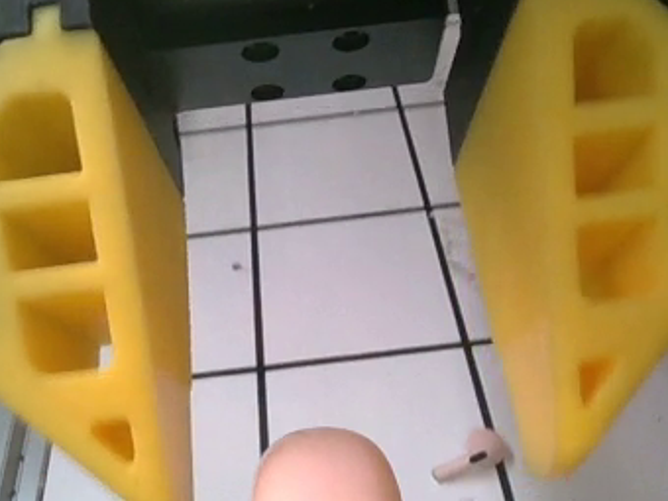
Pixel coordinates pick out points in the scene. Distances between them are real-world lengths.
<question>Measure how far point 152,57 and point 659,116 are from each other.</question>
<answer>81 mm</answer>
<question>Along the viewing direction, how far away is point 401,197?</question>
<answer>454 mm</answer>
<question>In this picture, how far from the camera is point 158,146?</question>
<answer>119 mm</answer>
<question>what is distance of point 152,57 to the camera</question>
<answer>131 mm</answer>
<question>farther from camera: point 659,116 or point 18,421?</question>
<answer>point 18,421</answer>
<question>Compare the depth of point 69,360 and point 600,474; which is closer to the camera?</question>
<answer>point 69,360</answer>
